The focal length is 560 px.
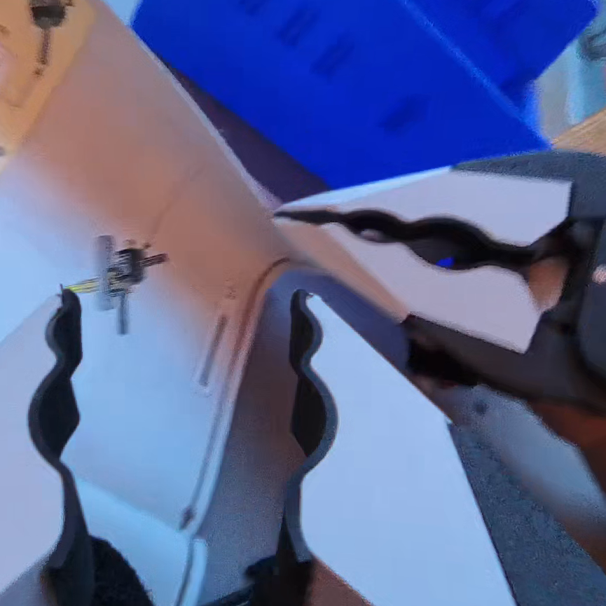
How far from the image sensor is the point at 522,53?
0.491m

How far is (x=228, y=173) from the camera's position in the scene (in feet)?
0.987

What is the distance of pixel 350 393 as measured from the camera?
0.336 ft

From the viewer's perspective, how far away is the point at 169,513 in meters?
0.202

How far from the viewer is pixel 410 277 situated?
8.58 inches

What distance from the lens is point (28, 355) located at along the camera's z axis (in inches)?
3.91

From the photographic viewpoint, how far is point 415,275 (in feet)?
0.715

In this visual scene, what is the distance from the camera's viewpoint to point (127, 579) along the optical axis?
0.166 m
